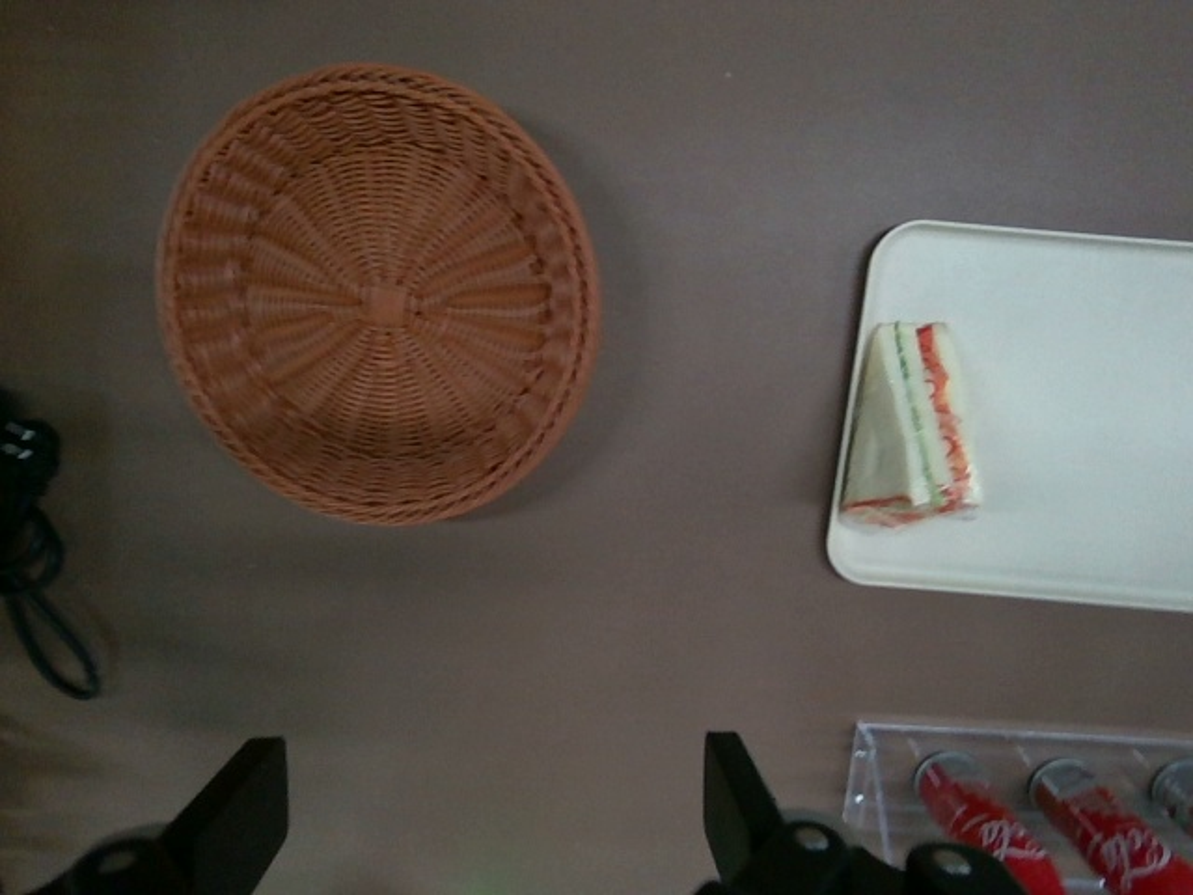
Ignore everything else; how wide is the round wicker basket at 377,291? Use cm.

29.1 cm

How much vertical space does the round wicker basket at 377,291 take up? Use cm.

5.4 cm

